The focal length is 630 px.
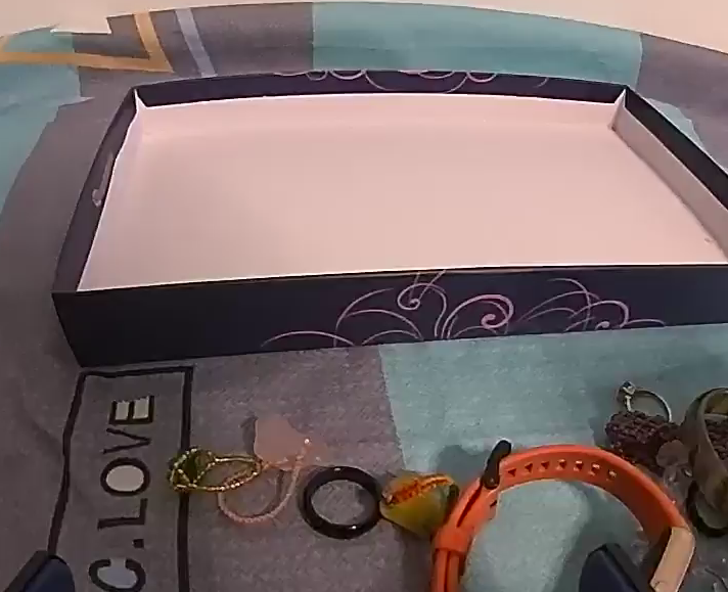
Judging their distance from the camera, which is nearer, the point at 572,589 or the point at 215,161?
the point at 572,589

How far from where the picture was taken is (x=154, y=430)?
7.12 inches

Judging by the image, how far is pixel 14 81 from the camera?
0.392 meters

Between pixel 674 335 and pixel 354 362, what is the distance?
0.423 feet

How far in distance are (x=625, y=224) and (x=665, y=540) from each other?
0.189m

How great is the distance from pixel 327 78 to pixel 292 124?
0.033 m

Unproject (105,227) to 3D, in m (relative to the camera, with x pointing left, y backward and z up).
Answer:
(0.111, -0.257, 0.032)

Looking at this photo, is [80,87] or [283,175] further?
[80,87]

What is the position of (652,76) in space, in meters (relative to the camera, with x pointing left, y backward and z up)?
(-0.233, -0.450, 0.183)

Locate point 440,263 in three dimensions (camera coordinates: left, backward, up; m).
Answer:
(-0.031, -0.251, 0.013)

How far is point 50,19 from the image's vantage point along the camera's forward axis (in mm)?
391

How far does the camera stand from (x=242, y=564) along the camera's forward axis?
14.9 cm

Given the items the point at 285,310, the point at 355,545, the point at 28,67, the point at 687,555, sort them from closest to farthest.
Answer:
1. the point at 687,555
2. the point at 355,545
3. the point at 285,310
4. the point at 28,67

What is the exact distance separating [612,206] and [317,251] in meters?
0.155

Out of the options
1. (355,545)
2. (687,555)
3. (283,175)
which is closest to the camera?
(687,555)

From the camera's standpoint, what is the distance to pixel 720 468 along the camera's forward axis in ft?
0.517

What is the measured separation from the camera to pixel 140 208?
0.898ft

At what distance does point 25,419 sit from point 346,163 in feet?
0.643

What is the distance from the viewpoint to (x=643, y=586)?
8.5 centimetres

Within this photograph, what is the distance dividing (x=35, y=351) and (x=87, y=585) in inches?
3.79

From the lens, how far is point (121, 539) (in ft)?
0.495

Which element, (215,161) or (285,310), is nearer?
(285,310)

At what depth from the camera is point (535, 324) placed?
219 mm
